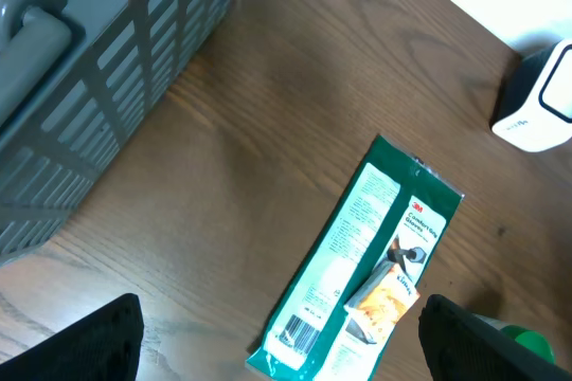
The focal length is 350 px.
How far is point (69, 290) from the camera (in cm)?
32.0
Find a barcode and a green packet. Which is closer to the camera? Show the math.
Barcode: pixel (298, 338), depth ≈ 36.0 cm
Green packet: pixel (397, 204), depth ≈ 41.5 cm
Comparison: 36.0 < 41.5
Closer: barcode
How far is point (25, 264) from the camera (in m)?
0.312
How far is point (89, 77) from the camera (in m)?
0.147
